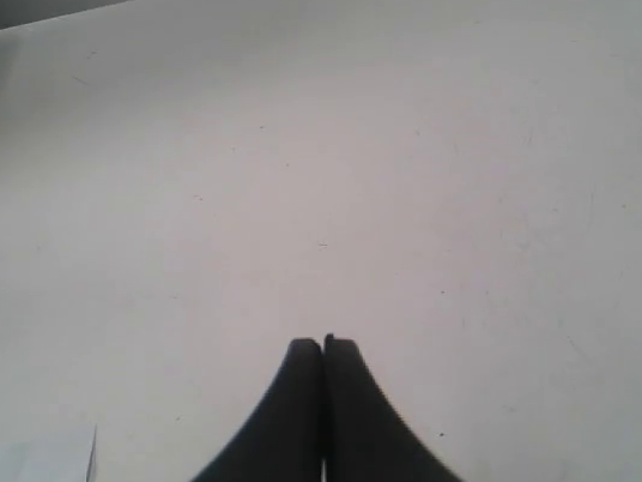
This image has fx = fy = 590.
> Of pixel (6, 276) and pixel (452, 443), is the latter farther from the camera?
no
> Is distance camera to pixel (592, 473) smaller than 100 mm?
no
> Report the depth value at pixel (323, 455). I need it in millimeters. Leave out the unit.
94
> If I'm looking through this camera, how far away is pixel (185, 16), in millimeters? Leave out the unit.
605
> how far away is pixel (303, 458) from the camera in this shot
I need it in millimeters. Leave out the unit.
77
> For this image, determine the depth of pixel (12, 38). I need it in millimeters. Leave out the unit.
616
